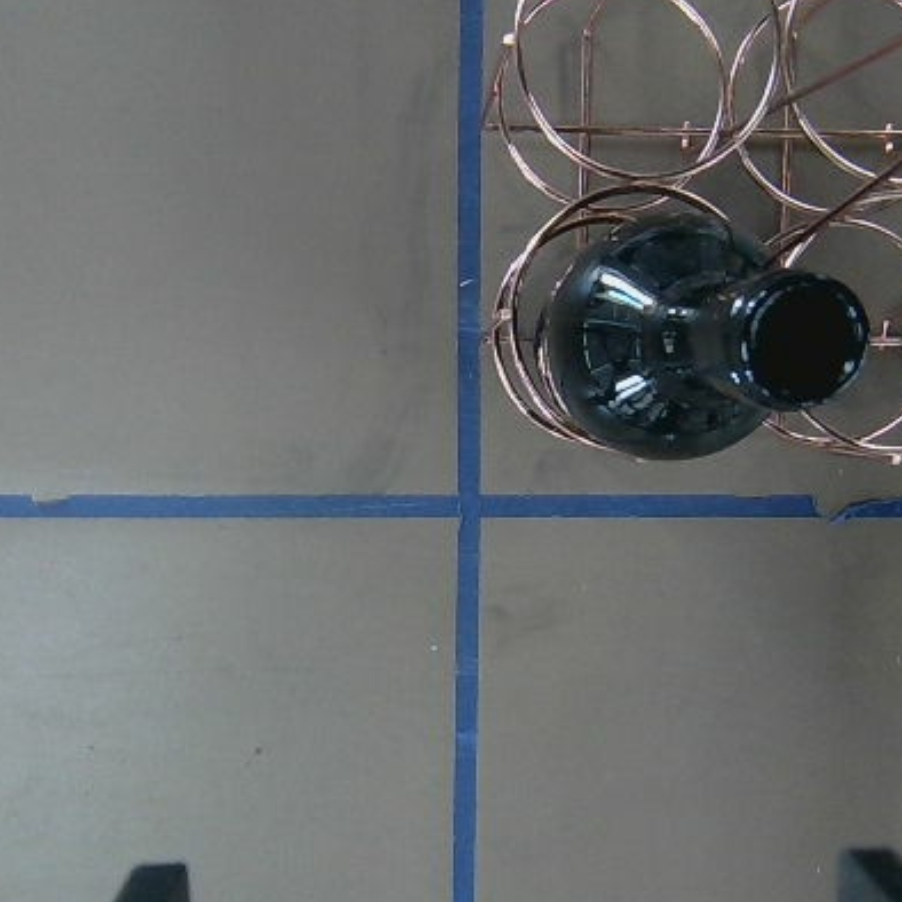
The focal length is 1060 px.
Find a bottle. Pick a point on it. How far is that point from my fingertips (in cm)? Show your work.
Where the fingertips would meet: at (508, 878), depth ≈ 16.0 cm
Bottle: at (676, 333), depth ≈ 26.7 cm
Forward = object depth - fingertip depth = 26.7 - 16.0 = 10.7 cm
Right of the fingertips ≈ 5.0 cm
Down from the fingertips ≈ -9.7 cm
Distance = √(forward² + right² + down²) = √(10.7² + 5.0² + (-9.7)²) = 15.3 cm
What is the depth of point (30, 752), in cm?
47.0
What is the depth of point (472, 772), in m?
0.475
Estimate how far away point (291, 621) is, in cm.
46.7
